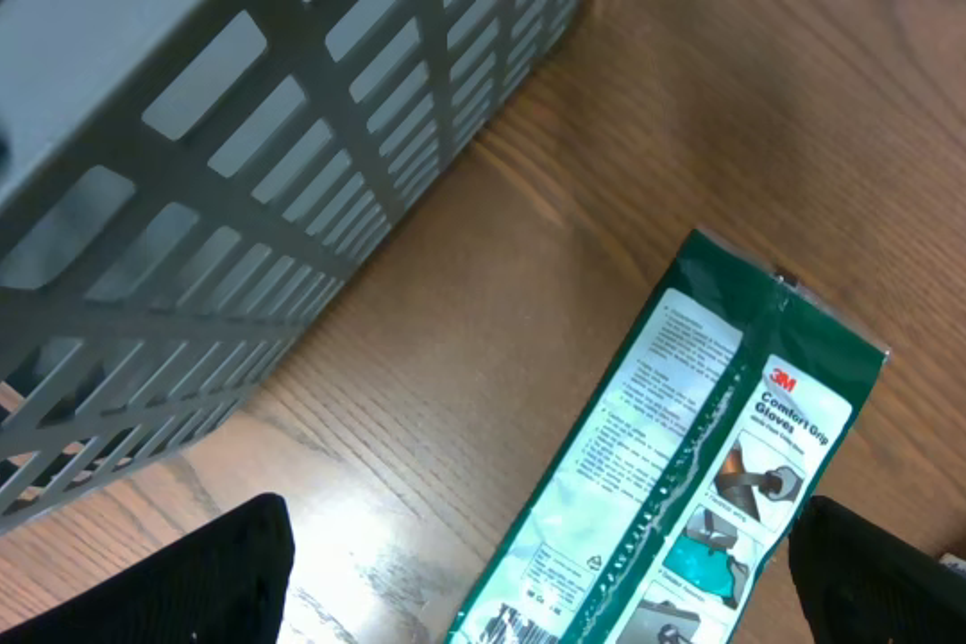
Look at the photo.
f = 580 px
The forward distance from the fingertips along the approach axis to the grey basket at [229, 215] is 7cm.
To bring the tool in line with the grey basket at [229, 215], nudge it left.
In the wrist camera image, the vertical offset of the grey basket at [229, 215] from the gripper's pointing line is 3cm up.
